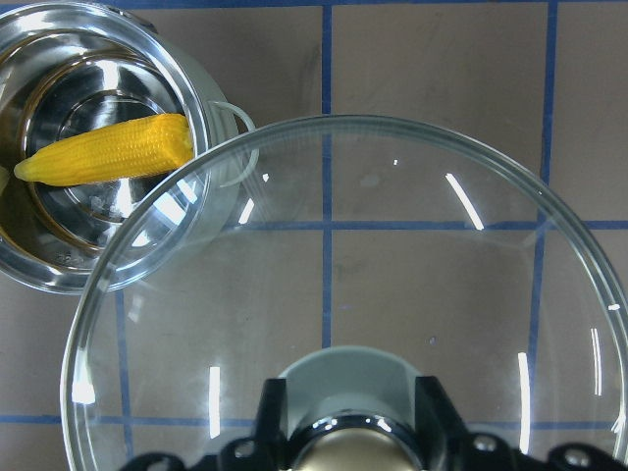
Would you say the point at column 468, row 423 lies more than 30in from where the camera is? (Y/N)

N

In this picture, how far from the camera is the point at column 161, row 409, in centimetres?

Approximately 50.6cm.

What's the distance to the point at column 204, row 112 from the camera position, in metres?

Estimated at 0.366m.

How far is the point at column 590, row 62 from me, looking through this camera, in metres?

Around 0.473m.

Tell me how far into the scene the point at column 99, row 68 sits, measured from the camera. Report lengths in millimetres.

Roughly 433mm.

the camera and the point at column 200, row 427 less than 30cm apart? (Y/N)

N

